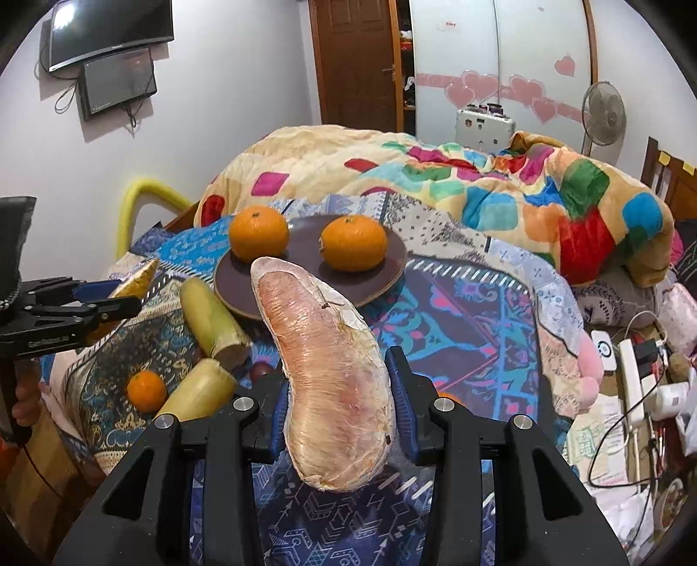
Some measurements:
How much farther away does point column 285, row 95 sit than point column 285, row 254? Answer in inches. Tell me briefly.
63.0 inches more distance.

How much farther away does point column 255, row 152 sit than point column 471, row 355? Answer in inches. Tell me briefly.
21.0 inches more distance.

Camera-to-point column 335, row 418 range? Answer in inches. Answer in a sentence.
The depth is 3.3 inches.

